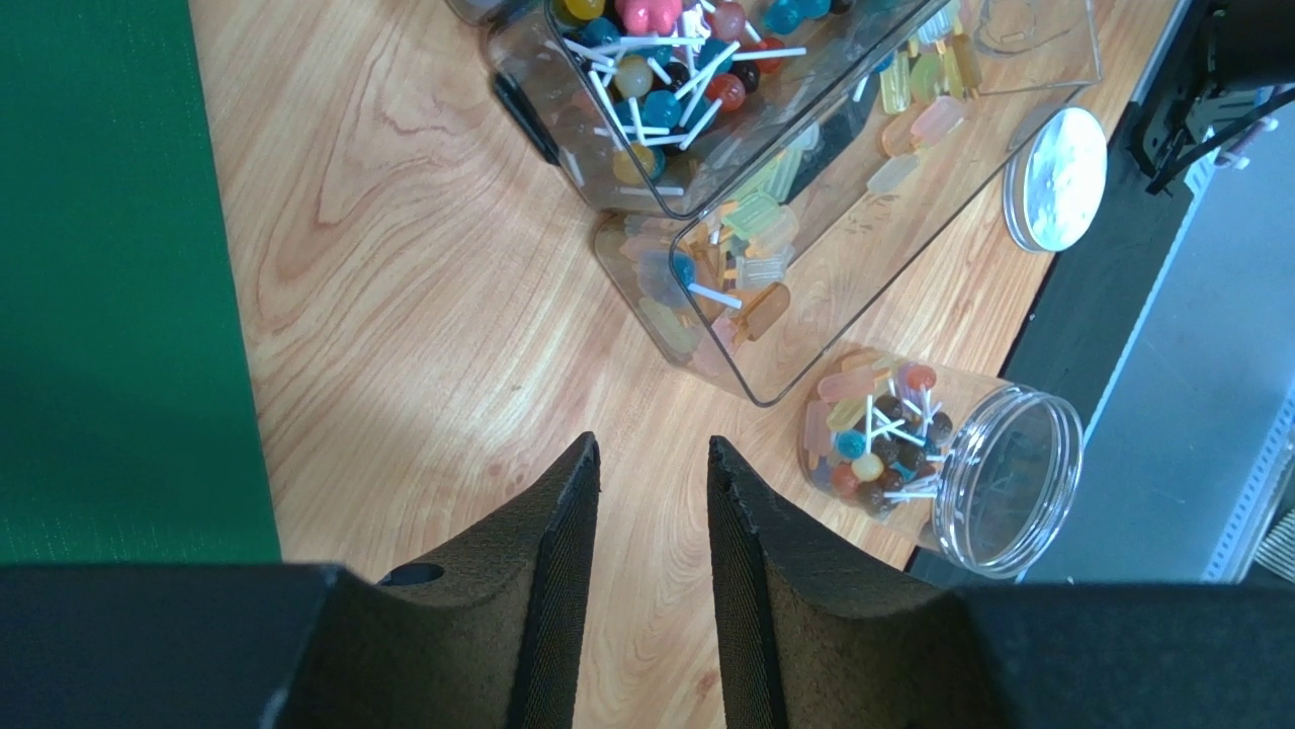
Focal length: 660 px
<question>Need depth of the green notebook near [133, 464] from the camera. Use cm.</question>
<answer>19.7</answer>
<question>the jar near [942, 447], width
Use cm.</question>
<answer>8.0</answer>
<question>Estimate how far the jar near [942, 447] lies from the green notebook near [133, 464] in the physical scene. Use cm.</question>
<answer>29.0</answer>
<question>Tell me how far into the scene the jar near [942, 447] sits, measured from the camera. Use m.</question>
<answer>0.276</answer>
